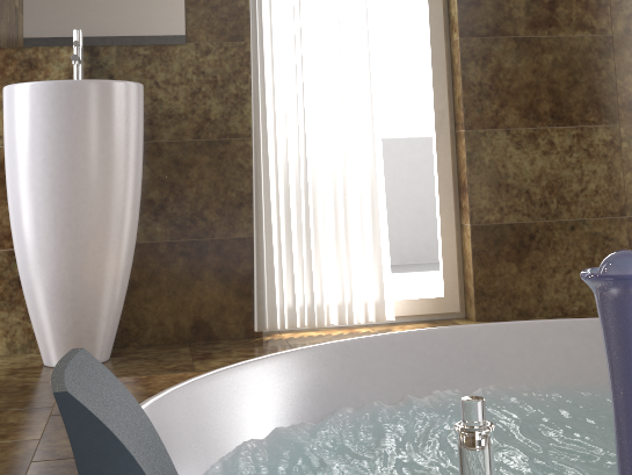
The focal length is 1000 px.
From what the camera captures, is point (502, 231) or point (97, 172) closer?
point (97, 172)

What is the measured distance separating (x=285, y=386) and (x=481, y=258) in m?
1.85

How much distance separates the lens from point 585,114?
390 cm

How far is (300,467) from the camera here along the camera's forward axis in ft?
6.00

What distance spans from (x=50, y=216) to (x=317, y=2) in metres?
1.25

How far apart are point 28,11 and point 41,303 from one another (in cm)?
105

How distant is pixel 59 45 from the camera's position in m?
3.55

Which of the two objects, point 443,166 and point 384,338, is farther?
point 443,166

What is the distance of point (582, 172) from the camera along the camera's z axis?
154 inches

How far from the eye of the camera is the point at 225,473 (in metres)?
1.82

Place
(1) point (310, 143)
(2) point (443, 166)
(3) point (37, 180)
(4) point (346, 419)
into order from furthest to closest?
(2) point (443, 166), (1) point (310, 143), (3) point (37, 180), (4) point (346, 419)

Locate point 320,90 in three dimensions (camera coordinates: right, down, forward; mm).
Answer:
(17, -542, 3692)

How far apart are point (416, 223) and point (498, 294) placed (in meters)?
2.61

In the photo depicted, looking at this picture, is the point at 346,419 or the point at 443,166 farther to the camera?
the point at 443,166

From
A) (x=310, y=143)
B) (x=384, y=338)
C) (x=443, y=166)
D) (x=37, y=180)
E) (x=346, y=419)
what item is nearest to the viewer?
(x=346, y=419)

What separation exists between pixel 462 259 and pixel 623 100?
2.93 feet

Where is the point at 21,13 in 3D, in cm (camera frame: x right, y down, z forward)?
(-106, -79, 352)

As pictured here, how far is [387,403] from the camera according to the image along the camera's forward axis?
2292 millimetres

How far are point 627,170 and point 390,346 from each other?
1.96 m

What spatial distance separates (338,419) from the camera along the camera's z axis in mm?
2140

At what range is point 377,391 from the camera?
2.29m

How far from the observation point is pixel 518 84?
385 centimetres

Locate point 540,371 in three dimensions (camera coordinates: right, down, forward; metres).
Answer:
(0.52, 0.30, 2.42)
